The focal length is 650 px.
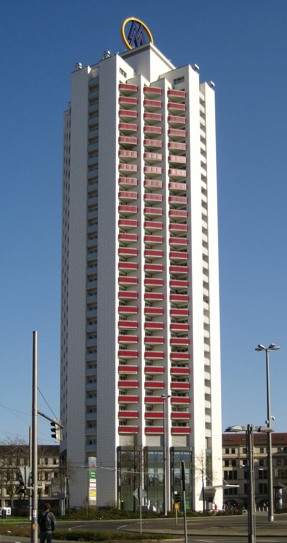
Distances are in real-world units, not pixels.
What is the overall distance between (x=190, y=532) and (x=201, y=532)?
1.03 m

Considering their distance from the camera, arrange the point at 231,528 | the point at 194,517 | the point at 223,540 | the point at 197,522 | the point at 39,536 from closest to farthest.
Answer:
the point at 39,536, the point at 223,540, the point at 231,528, the point at 197,522, the point at 194,517

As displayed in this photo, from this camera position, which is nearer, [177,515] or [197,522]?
[197,522]

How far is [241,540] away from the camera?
37094 mm

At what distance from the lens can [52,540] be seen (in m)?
39.6

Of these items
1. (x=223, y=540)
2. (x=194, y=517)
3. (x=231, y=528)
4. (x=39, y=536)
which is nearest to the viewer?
(x=39, y=536)

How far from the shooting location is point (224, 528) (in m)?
48.4

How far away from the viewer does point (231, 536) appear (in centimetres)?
4053

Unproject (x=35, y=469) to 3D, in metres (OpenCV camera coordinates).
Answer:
(-4.95, 9.04, 29.95)

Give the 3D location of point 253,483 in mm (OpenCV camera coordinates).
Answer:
(4752, 9139, 28250)

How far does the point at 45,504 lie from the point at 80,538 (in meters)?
13.0

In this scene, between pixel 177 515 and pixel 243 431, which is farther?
pixel 177 515

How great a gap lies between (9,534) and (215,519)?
2954 cm

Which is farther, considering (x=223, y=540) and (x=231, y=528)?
(x=231, y=528)

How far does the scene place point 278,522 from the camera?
54156 mm

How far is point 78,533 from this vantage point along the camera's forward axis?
40625 mm

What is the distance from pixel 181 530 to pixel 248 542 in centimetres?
2249

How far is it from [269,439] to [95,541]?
819 inches

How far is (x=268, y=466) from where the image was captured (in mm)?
56250

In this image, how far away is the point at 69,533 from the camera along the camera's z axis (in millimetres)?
41250

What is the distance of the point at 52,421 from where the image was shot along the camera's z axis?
117 feet

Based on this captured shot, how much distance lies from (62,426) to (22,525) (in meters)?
28.7

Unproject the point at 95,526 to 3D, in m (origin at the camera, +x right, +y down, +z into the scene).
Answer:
(-4.30, 22.70, 58.19)
